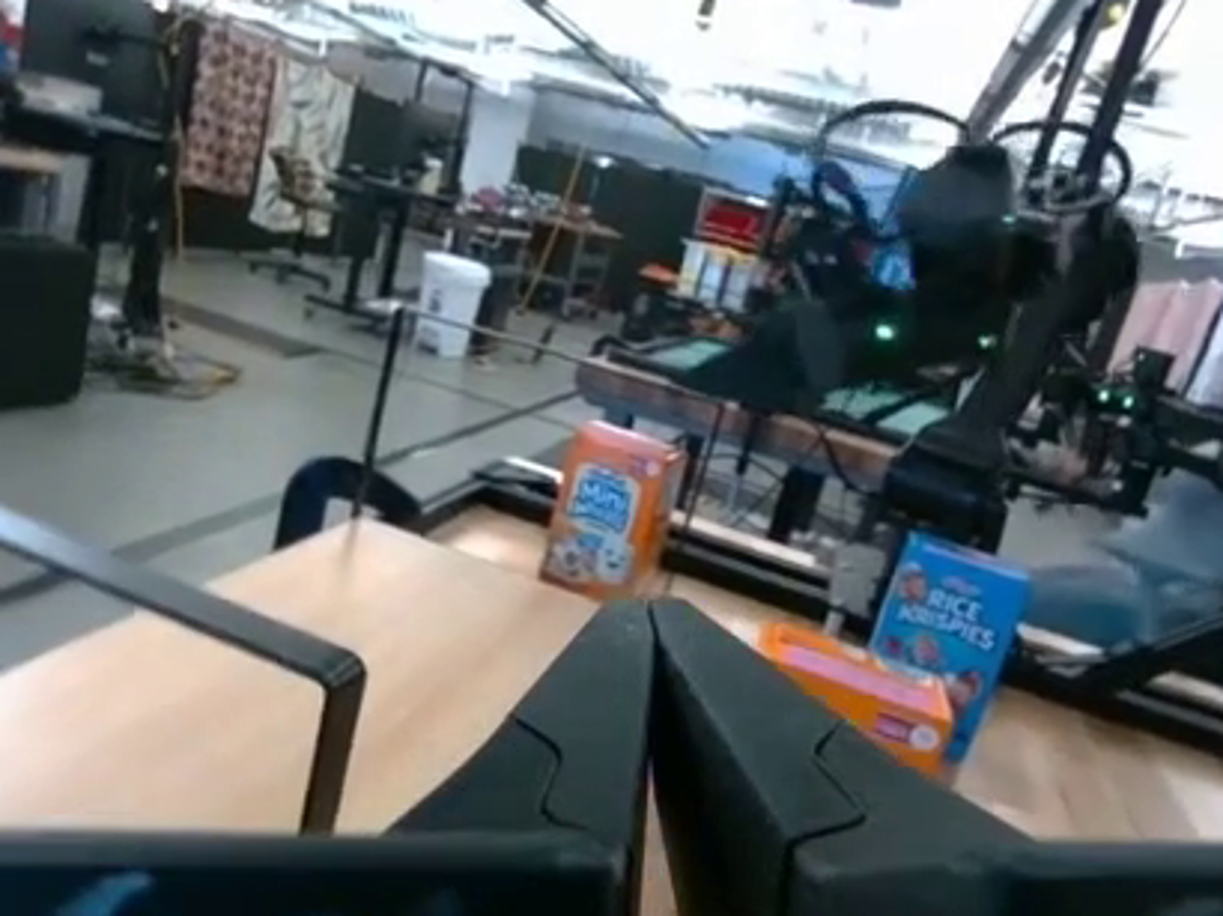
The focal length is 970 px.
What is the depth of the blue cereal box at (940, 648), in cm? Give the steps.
Actual span ~ 7.9 cm
Edge pixels: (874, 627), (1002, 669)
Span in the image = sqrt((1002 - 874)**2 + (669 - 627)**2) = 135 px
Distance = focal length * actual span / span in the image = 970 * 7.9 / 135 = 56.8 cm
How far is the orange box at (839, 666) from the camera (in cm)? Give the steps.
Actual span ~ 7.4 cm
Edge pixels: (777, 625), (949, 739)
Span in the image = sqrt((949 - 777)**2 + (739 - 625)**2) = 206 px
Distance = focal length * actual span / span in the image = 970 * 7.4 / 206 = 34.8 cm
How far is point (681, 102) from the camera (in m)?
4.466
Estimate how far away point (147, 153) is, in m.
4.177
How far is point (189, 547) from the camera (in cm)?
263.3
